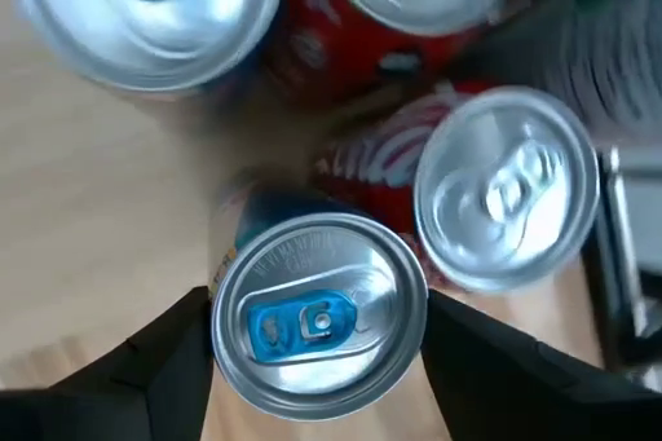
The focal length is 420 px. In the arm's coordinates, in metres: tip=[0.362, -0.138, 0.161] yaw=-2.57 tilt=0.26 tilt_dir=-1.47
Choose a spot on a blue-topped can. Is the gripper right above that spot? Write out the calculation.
Blue-topped can: pixel (317, 317)
Spot straight below the gripper: (327, 304)
Gap right in the picture: about -0.005 m
Gap up in the picture: about 0.001 m
Picture right, in the arm's axes = (cos(yaw), sin(yaw)) = (cos(-2.57), sin(-2.57)) = (-0.841, -0.541)
Picture up, in the arm's axes = (-sin(yaw), cos(yaw)) = (0.541, -0.841)
Move = gap right * picture right + gap up * picture up = -0.005 * (-0.841, -0.541) + 0.001 * (0.541, -0.841) = (0.005, 0.002) m
New position = tip + move = (0.362, -0.138) + (0.005, 0.002) = (0.367, -0.136) m
Distance to move = sqrt(0.005^2 + 0.002^2) = 0.005 m
Lined up (within 0.02 m)? 0.005 < 0.02, so yes
